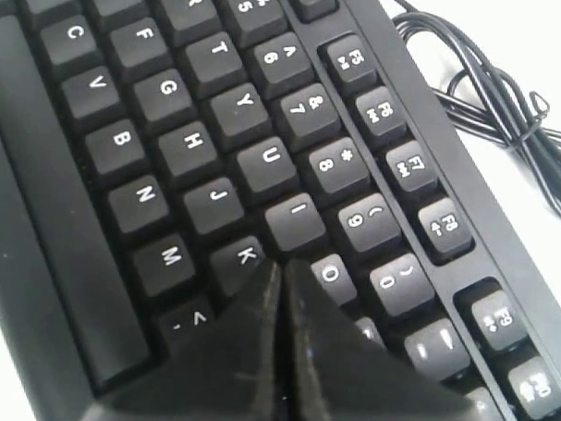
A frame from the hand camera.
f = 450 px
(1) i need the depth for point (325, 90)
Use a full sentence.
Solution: Relative to the camera, point (325, 90) sits at a depth of 13.6 centimetres.
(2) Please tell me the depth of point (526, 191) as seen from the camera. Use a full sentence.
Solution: Relative to the camera, point (526, 191) sits at a depth of 15.5 centimetres.
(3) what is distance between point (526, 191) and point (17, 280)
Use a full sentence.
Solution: The vector from point (526, 191) to point (17, 280) has a length of 16.1 centimetres.
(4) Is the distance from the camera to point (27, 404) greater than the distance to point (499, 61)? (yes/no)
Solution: No
